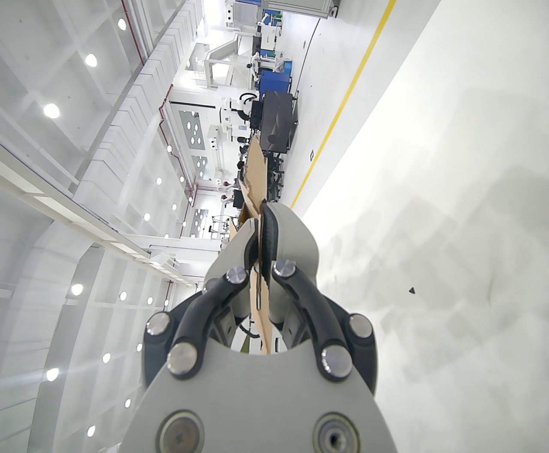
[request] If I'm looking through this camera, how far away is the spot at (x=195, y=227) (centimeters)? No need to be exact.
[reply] Estimated at 722 cm.
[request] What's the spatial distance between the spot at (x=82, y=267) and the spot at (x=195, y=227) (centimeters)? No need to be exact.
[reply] 334 cm
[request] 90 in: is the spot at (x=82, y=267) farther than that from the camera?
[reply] Yes
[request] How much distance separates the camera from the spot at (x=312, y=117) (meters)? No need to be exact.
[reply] The camera is 2.57 m from the spot at (x=312, y=117).
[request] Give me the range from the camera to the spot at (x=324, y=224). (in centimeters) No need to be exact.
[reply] I'd say 52 cm.
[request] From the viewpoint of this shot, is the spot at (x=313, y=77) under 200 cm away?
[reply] No
